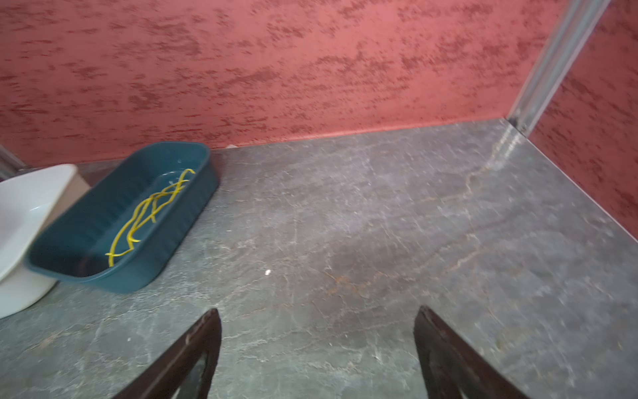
Compute the depth of the surface at (x=78, y=204) in camera coordinates. Tell me briefly.

It's 13.1 in away.

is the camera less than 10 in away from the surface at (x=259, y=230)
Write 1 for yes and 0 for no.

0

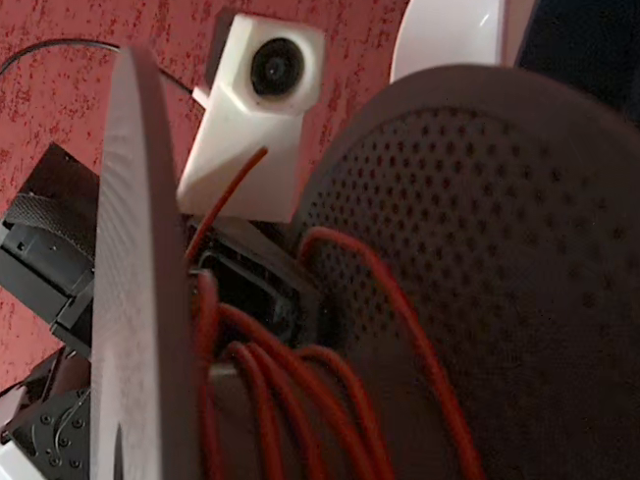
Compute the depth of the surface at (x=509, y=50) in camera coordinates. Tell me briefly.

It's 16.7 in away.

is the camera less than 3 in away from the surface at (x=610, y=125)
Write 1 for yes and 0 for no.

0

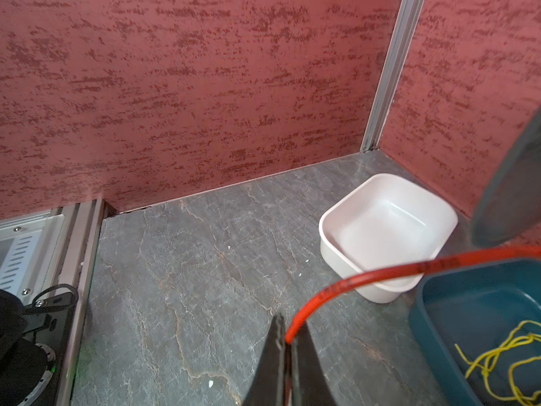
Compute the depth of the surface at (x=244, y=201) in camera coordinates. Tell me briefly.

It's 20.1 in away.

is the camera less than 9.3 in away from the surface at (x=282, y=287)
Write 1 for yes and 0 for no.

0

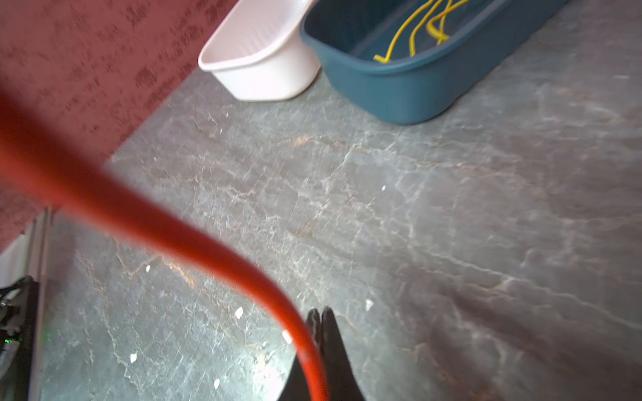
Compute the depth of the surface at (x=162, y=135) in camera coordinates. Tell me briefly.

It's 15.5 in away.

is the camera less than 7 in away from the surface at (x=349, y=312)
Write 1 for yes and 0 for no.

1

